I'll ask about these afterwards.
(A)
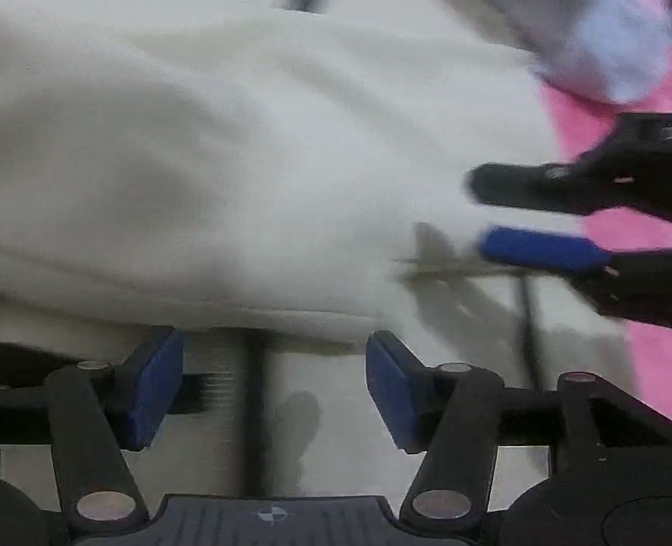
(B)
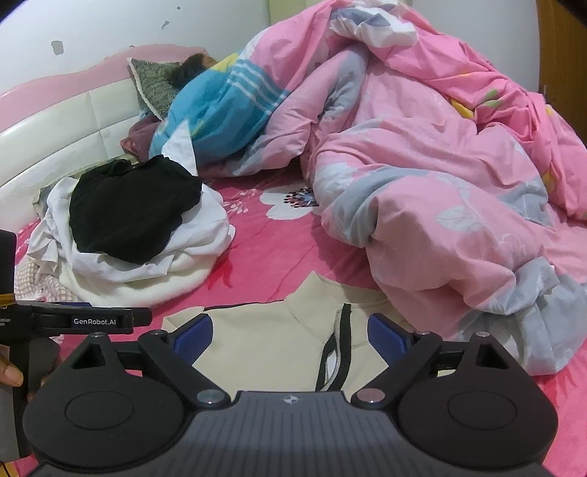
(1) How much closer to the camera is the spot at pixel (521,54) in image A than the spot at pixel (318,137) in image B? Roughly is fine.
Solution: 22cm
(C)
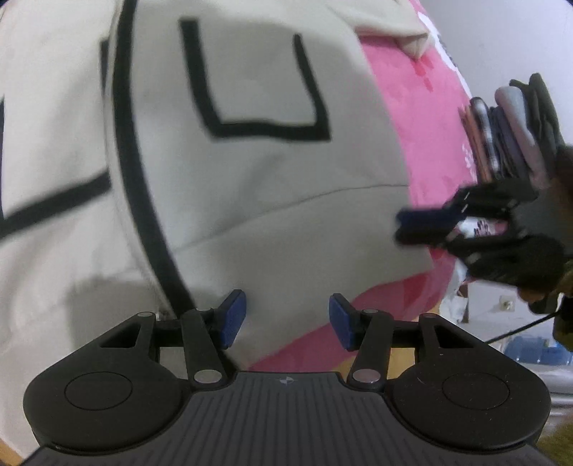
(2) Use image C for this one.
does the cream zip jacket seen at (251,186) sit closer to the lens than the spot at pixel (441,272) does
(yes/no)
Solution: yes
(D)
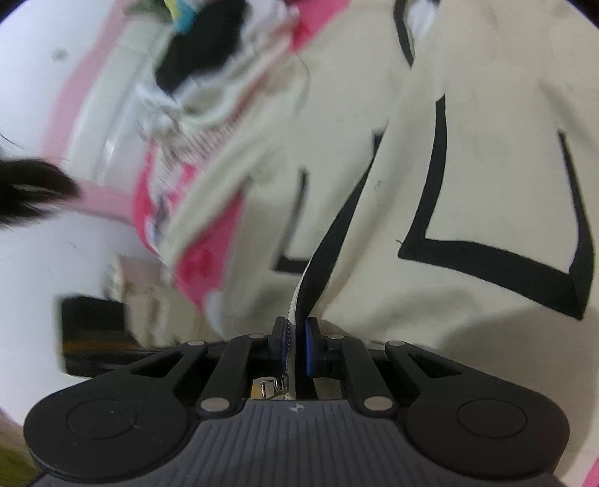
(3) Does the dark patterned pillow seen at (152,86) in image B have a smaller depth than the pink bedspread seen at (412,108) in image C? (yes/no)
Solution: no
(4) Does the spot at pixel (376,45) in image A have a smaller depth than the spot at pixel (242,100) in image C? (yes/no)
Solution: no
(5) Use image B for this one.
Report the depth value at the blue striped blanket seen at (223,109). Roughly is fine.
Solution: 56cm
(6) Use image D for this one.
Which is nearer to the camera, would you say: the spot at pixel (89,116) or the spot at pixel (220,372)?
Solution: the spot at pixel (220,372)
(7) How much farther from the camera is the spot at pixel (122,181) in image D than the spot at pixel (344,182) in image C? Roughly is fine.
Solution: 80cm
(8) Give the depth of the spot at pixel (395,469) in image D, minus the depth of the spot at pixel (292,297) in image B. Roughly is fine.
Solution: -34cm
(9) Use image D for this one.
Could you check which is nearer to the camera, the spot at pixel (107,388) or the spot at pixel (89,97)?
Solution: the spot at pixel (107,388)
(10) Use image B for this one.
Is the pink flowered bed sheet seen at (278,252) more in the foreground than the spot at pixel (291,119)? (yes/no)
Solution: yes
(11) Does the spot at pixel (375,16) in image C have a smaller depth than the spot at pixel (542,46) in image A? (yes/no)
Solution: yes
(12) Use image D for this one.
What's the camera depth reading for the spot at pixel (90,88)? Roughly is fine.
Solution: 79cm
